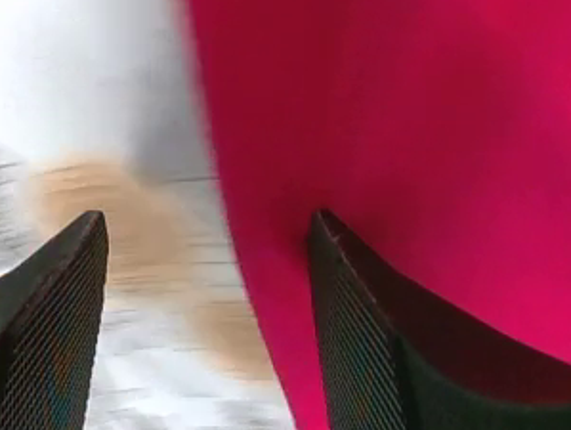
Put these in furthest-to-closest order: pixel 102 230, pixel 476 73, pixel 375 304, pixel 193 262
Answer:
pixel 193 262 > pixel 102 230 > pixel 476 73 > pixel 375 304

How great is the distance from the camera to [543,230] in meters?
0.135

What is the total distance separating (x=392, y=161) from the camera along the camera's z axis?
134 millimetres

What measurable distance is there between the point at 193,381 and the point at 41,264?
0.102 meters

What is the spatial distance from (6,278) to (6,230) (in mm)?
89

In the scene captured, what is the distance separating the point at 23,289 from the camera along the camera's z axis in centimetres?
9.9

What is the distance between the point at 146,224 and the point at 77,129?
0.090ft

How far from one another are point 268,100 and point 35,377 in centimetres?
6.5

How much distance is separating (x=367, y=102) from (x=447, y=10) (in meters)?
0.021

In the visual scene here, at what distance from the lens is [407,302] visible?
10.0cm

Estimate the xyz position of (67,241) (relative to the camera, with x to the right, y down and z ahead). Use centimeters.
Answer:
(-3.6, 0.4, 12.1)

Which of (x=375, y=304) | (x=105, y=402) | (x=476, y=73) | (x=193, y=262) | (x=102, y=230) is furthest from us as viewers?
(x=105, y=402)

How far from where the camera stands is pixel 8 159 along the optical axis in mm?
170

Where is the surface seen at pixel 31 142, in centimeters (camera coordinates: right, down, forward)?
(-5.7, -1.6, 16.4)

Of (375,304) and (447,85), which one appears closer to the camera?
(375,304)

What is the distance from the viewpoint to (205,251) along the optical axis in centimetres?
17.1

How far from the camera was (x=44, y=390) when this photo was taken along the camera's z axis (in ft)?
0.313

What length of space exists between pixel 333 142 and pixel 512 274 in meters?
0.040

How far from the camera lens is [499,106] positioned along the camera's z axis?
122 mm

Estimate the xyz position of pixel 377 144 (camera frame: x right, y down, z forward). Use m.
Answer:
(0.016, -0.013, 0.133)

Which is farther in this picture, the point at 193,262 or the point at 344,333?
the point at 193,262

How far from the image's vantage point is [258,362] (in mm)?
190
